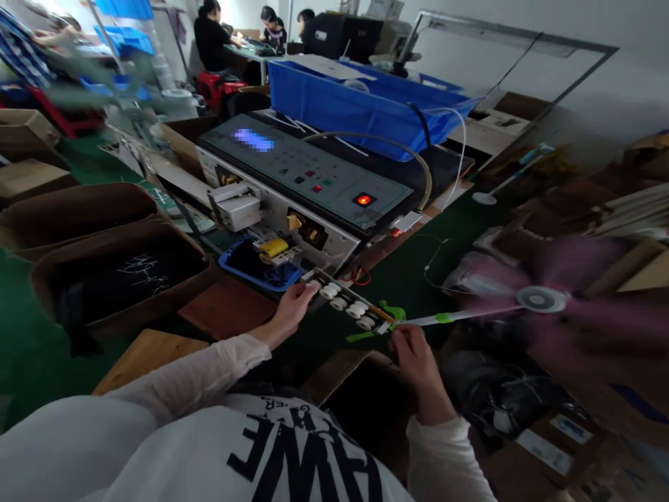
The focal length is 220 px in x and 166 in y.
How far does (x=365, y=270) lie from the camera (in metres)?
0.661

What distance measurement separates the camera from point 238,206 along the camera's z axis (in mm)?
370

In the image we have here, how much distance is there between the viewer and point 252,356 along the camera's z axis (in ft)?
0.990

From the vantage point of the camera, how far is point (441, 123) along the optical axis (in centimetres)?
39.7

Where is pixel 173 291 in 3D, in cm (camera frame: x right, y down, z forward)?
(-72.5, 24.4, 89.7)

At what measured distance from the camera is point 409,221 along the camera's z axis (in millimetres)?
830

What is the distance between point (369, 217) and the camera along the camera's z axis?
1.142 feet

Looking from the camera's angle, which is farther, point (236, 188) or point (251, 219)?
point (251, 219)

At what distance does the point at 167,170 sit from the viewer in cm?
47.7

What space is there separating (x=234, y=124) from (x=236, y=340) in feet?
1.773

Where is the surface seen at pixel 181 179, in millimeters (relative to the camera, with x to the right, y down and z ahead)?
(-363, -226, 477)

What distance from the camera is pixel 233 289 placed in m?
0.825

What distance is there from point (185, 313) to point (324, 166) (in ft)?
2.463

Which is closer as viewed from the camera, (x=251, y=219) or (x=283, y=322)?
(x=283, y=322)

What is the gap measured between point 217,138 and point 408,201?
16.00 inches

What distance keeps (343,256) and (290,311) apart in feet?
0.505

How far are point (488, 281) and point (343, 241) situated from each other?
1683 mm

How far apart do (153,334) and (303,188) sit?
0.842 meters

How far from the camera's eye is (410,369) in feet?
1.154

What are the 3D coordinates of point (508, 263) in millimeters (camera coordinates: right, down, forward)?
(1293, 131, 1832)
